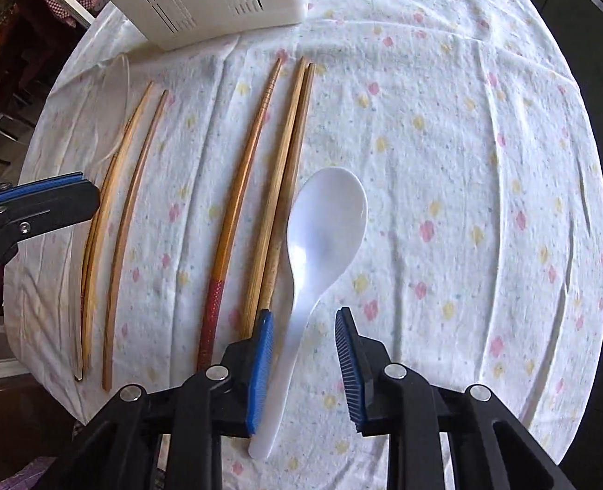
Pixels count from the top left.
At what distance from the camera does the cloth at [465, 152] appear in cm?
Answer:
13.8 cm
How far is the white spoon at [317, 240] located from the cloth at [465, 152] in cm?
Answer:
9.9 cm
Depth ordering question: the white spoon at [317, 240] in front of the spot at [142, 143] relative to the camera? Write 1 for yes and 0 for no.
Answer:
1
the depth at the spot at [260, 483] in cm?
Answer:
13.2 cm
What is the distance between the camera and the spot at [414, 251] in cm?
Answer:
13.7 cm
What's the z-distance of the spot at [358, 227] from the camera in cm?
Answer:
13.7 cm
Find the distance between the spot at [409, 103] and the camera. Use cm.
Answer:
14.7 cm
